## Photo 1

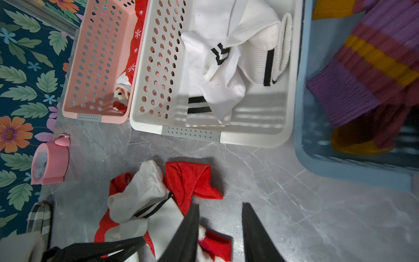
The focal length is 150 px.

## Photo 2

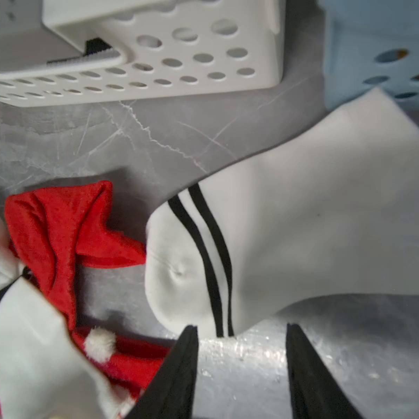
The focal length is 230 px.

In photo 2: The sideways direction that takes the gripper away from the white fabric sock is left.
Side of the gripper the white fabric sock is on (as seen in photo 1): left
